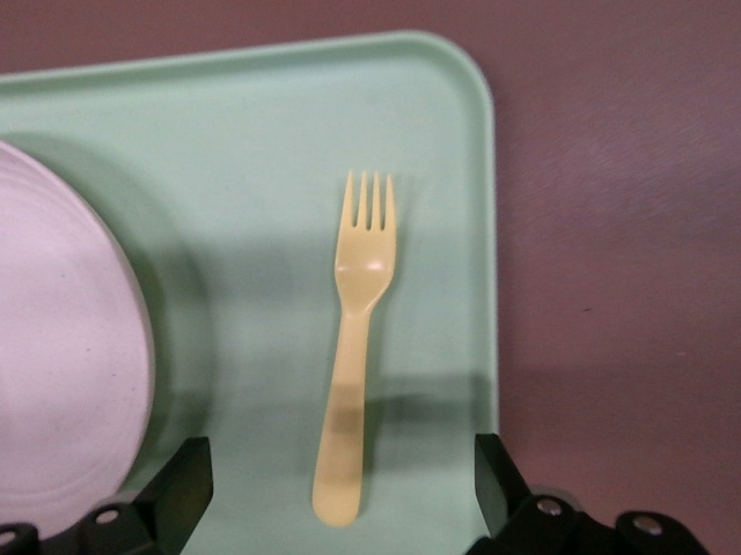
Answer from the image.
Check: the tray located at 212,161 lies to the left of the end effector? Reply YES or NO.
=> YES
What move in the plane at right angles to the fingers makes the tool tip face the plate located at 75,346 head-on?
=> 13.2 cm left and 2.2 cm up, then it's aligned.
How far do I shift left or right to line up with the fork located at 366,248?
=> Roughly 0.8 cm right for the fork.
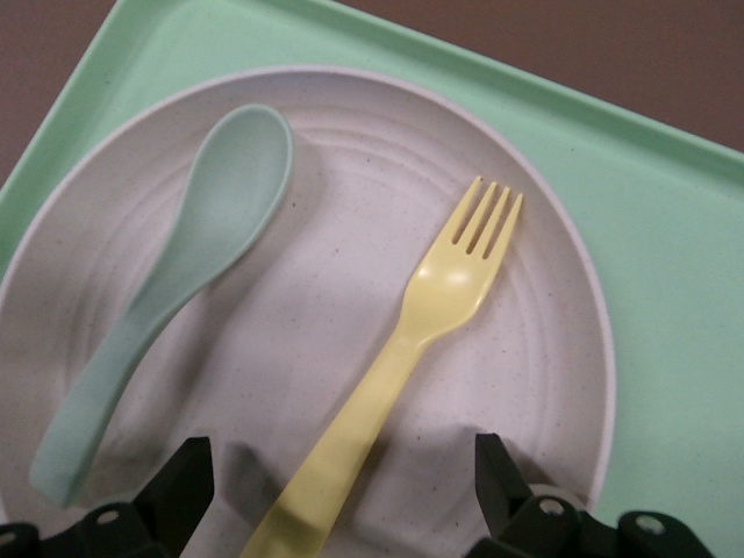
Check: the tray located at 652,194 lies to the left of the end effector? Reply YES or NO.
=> NO
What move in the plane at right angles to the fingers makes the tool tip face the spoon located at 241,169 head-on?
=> 3.8 cm left and 10.0 cm up, then it's aligned.
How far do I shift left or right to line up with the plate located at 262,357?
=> Roughly 3.1 cm left for the plate.
